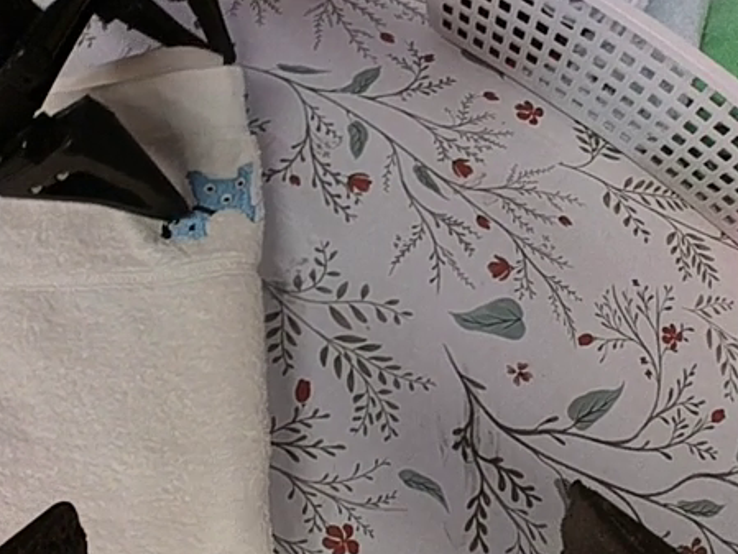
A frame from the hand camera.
Q1. From where the camera stands, is the surface at (523, 267) or the surface at (444, 79) closer?
A1. The surface at (523, 267).

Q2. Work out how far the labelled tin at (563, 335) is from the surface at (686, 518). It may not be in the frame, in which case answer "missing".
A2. missing

Q3. Where in the image do you see any towel, and how far from the camera (in cm)? It may not be in the frame, in which case answer "missing".
A3. (119, 385), 20.0 cm

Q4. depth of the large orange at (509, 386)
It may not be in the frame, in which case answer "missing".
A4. missing

